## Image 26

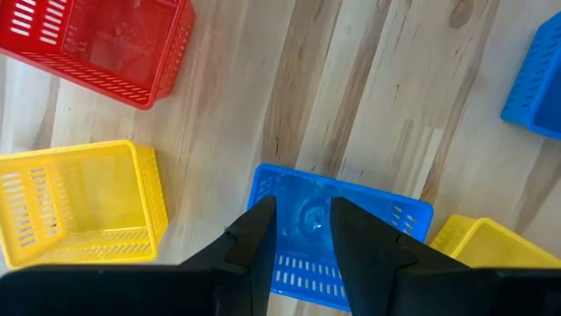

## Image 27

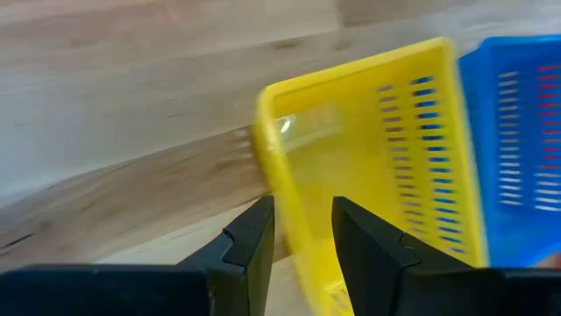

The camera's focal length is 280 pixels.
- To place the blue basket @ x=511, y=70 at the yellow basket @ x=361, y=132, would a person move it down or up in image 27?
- Down.
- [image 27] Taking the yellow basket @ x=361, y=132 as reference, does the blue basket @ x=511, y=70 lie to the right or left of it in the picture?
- Right.
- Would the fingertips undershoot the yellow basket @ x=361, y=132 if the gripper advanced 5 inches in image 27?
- No.
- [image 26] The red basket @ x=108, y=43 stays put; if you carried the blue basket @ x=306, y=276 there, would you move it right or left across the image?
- Left.
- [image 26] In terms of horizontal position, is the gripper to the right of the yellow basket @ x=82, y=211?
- Yes.
